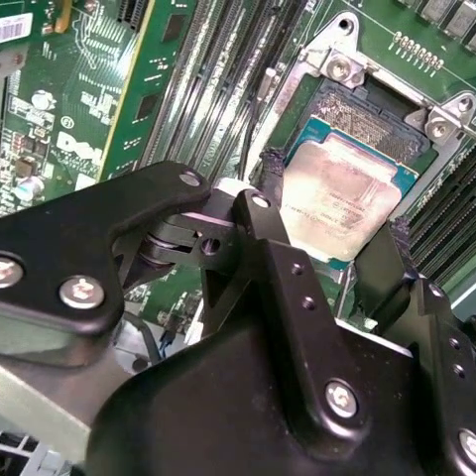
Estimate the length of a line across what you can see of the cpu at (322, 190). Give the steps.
Real size ~ 4.3 cm
Endpoints: (284, 169), (382, 223)
Apparent size = sqrt((382 - 284)**2 + (223 - 169)**2) = 112 px
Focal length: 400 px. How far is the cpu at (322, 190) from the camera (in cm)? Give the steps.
Depth = focal length * real size / apparent size = 400 * 4.3 / 112 = 15.4 cm
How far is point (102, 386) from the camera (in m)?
0.061
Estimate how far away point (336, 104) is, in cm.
15.2
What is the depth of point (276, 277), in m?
0.080
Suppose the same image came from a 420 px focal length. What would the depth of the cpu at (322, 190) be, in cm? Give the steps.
Depth = focal length * real size / apparent size = 420 * 4.3 / 112 = 16.1 cm
